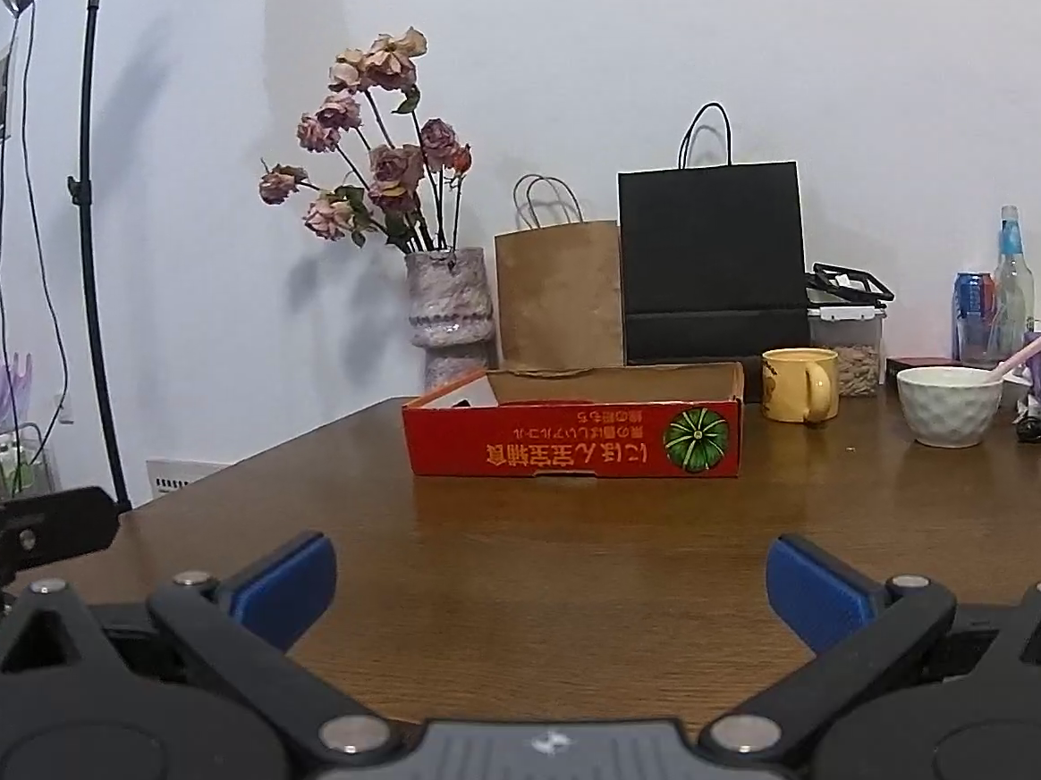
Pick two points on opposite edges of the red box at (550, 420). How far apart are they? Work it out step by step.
Physical span ≈ 32.0 cm
Edges: (403, 420), (740, 420)
Apparent span = 740 - 403 = 337 px
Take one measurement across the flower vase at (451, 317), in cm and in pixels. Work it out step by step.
Physical span ≈ 12.5 cm
Edges: (411, 322), (492, 314)
Apparent span = √((492 - 411)² + (322 - 314)²) = 81 px
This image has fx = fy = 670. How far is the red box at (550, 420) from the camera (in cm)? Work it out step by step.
Distance from the camera = focal length · physical span / apparent span = 670 · 32.0 / 337 = 63.6 cm
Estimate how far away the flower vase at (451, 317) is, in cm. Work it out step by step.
Distance from the camera = focal length · physical span / apparent span = 670 · 12.5 / 81 = 103.4 cm
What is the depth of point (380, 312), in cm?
114.9
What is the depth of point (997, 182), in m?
0.814
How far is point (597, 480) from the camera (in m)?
0.603
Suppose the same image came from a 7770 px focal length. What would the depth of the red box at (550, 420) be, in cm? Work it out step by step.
Distance from the camera = focal length · physical span / apparent span = 7770 · 32.0 / 337 = 737.8 cm
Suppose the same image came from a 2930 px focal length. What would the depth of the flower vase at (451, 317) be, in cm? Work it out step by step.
Distance from the camera = focal length · physical span / apparent span = 2930 · 12.5 / 81 = 452.2 cm
